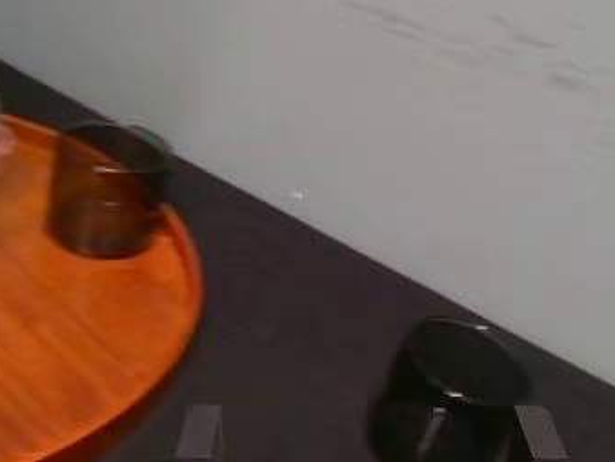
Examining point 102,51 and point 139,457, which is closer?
point 139,457

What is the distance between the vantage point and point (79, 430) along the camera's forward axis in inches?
11.59

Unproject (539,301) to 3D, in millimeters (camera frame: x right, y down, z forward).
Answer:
(160, 48, 488)

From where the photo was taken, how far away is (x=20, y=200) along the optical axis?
45.0 centimetres

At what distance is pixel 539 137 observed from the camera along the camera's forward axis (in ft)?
1.50

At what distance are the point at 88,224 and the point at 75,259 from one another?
0.87 inches

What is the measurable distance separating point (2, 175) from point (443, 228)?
0.30 meters

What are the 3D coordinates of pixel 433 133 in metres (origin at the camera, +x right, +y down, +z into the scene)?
(0.087, -0.067, 0.488)

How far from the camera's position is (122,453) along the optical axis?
0.31 metres

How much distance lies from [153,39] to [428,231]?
267mm

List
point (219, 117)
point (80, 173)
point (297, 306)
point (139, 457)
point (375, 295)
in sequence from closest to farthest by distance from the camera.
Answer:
point (139, 457) < point (80, 173) < point (297, 306) < point (375, 295) < point (219, 117)

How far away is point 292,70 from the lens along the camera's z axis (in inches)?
20.64

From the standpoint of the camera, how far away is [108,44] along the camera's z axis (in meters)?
0.60

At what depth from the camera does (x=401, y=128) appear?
0.50m

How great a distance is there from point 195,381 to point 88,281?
0.09 metres

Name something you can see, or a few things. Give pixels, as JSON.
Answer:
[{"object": "glass", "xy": [448, 393]}]

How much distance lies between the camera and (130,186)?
400 mm

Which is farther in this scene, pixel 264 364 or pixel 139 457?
pixel 264 364
